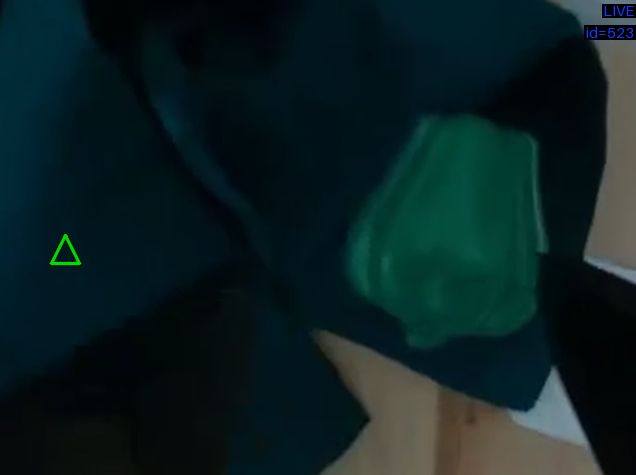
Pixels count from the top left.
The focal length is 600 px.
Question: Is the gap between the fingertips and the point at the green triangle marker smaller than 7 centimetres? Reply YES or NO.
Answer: NO

